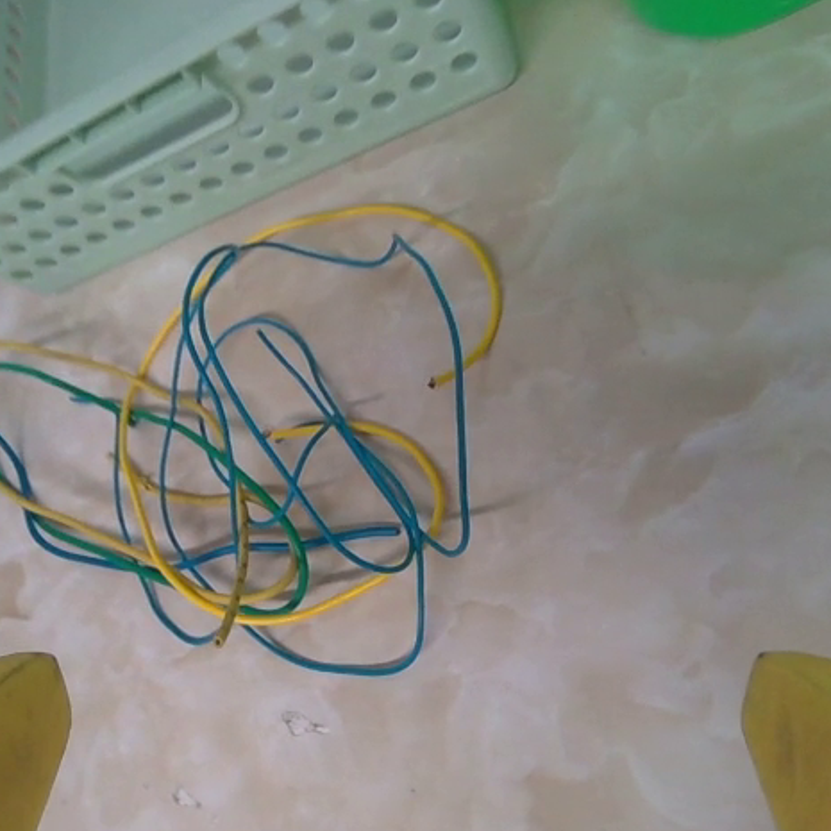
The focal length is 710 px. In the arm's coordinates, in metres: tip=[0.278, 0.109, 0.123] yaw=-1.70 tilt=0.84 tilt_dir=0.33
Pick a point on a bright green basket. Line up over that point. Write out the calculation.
Bright green basket: at (713, 13)
Where the gripper would land: (588, 656)
Offset right in the picture: about 0.055 m
Offset up in the picture: about 0.177 m
Picture right, in the arm's axes = (cos(yaw), sin(yaw)) = (cos(-1.70), sin(-1.70)) = (-0.129, -0.992)
Picture up, in the arm's axes = (-sin(yaw), cos(yaw)) = (0.992, -0.129)
Move = offset right * picture right + offset up * picture up = 0.055 * (-0.129, -0.992) + 0.177 * (0.992, -0.129) = (0.168, -0.077) m
Goal = tip + move = (0.278, 0.109) + (0.168, -0.077) = (0.446, 0.032) m
Distance to move = sqrt(0.168^2 + (-0.077)^2) = 0.185 m
Lined up before the move (within 0.02 m)? 0.185 >= 0.02, so no
